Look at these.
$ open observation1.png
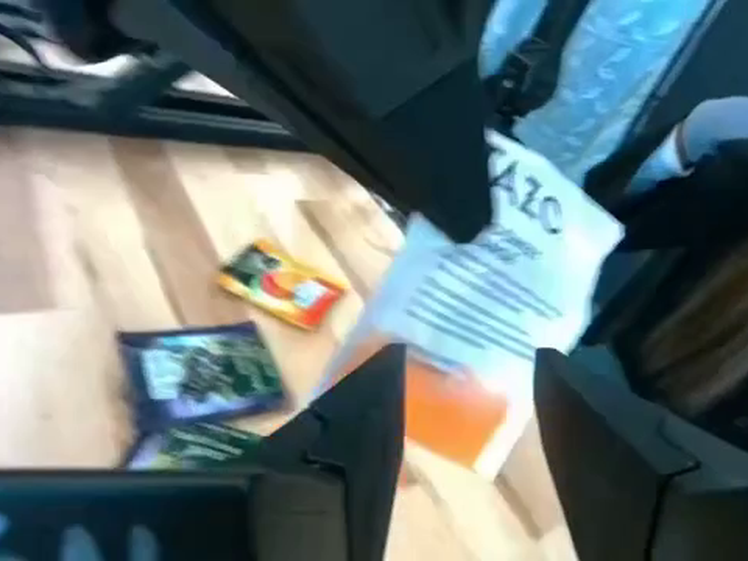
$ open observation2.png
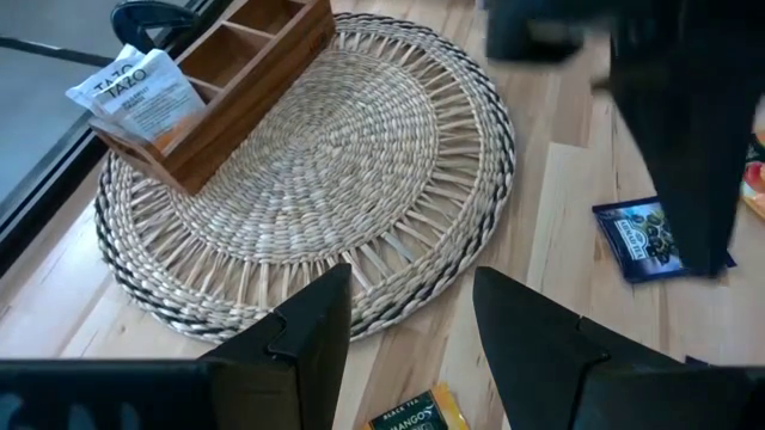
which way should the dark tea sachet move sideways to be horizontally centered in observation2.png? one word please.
Left.
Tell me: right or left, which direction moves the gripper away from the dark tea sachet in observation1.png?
Right.
